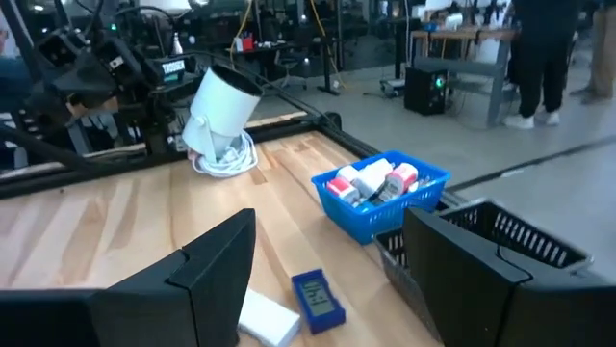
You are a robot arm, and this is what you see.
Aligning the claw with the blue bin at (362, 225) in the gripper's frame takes 5.3 cm right and 12.6 cm down.
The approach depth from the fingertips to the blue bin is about 21.9 cm.
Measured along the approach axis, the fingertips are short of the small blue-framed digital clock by 12.9 cm.
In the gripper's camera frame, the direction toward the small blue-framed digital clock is down.
